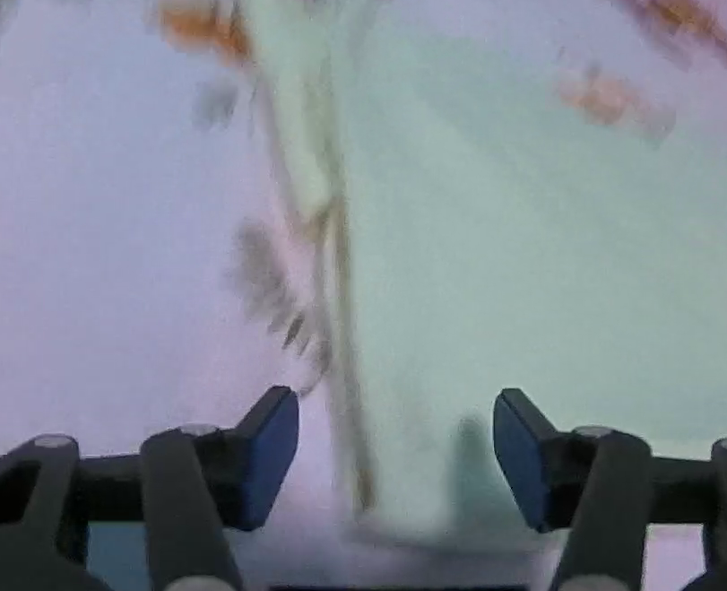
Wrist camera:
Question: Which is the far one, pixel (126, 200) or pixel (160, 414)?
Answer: pixel (126, 200)

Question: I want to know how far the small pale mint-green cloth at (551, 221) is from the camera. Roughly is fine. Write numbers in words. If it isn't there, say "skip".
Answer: twenty-eight centimetres

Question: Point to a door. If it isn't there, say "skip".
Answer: skip

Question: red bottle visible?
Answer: nope

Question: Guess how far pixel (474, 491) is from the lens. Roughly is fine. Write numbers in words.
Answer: seventeen centimetres

